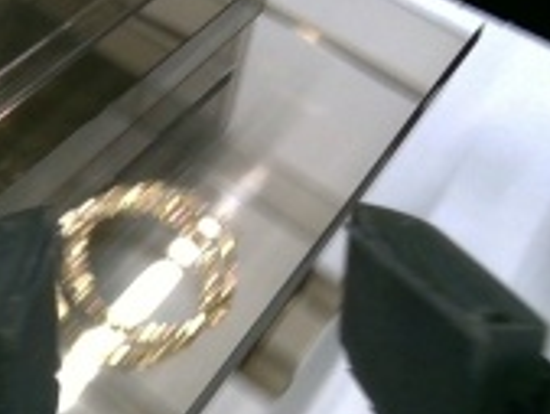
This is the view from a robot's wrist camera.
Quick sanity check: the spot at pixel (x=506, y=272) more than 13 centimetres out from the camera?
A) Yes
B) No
A
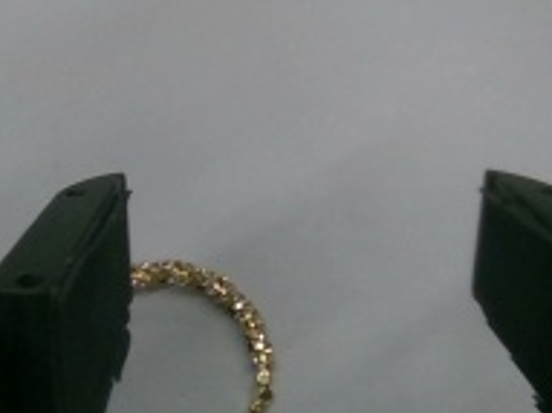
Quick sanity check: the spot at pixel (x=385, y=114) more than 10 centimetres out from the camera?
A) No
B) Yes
B
